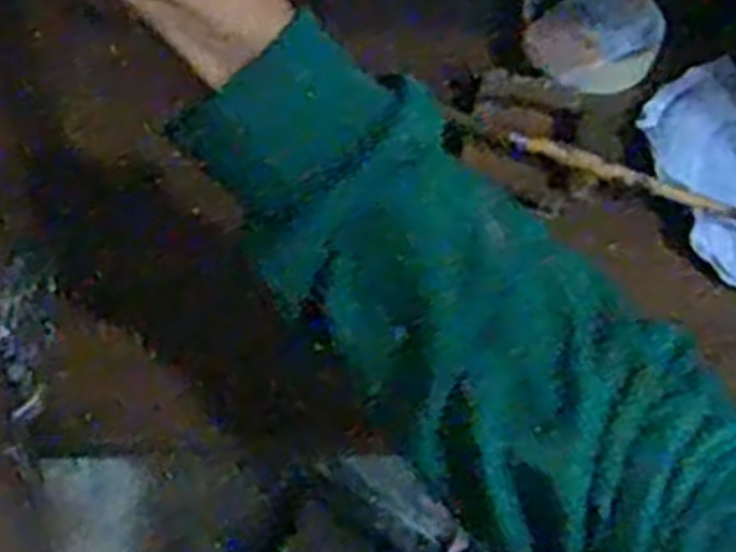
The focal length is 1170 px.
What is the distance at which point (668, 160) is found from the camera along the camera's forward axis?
67.2 cm

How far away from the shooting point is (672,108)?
0.696 meters

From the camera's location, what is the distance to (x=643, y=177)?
0.636 metres

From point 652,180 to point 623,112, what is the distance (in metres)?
0.069

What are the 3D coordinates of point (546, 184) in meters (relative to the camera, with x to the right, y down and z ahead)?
(0.100, -0.052, 0.656)

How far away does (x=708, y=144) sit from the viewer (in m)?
0.688

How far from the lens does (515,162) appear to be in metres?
0.656

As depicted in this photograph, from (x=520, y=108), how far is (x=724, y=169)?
12.5 cm

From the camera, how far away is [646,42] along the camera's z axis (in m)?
0.720

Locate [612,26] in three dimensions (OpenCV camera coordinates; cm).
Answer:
(15.1, -15.4, 70.9)

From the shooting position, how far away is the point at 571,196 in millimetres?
654

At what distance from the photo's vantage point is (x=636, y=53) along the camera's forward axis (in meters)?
0.713

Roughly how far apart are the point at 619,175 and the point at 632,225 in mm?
30

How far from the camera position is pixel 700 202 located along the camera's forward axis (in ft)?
2.076

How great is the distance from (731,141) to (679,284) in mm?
102

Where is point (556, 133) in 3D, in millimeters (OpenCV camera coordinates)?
(107, -81, 657)

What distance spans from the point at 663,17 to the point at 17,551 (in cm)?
49.2
